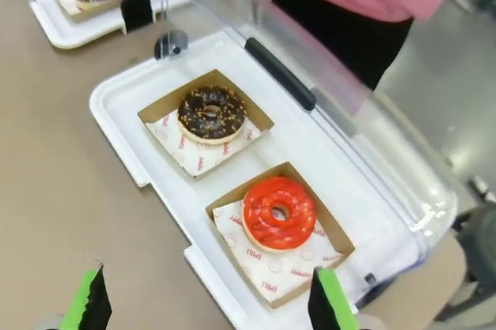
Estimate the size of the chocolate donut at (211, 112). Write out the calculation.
True size ≈ 9.1 cm
Edge pixels: (178, 115), (245, 115)
Apparent size = 245 − 178 = 67 px
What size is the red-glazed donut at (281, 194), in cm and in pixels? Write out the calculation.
True size ≈ 9.0 cm
Edge pixels: (279, 177), (279, 250)
Apparent size = 250 − 177 = 73 px
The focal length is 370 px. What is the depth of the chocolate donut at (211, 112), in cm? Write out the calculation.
Distance from the camera = focal length × true size / apparent size = 370 × 9.1 / 67 = 50.3 cm
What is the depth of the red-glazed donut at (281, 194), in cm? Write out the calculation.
Distance from the camera = focal length × true size / apparent size = 370 × 9.0 / 73 = 45.6 cm
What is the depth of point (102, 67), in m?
0.58
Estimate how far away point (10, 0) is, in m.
0.67
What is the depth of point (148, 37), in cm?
61.5
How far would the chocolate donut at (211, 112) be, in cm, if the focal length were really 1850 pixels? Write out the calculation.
Distance from the camera = focal length × true size / apparent size = 1850 × 9.1 / 67 = 251.3 cm
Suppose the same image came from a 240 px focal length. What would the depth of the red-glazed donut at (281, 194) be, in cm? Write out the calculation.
Distance from the camera = focal length × true size / apparent size = 240 × 9.0 / 73 = 29.6 cm
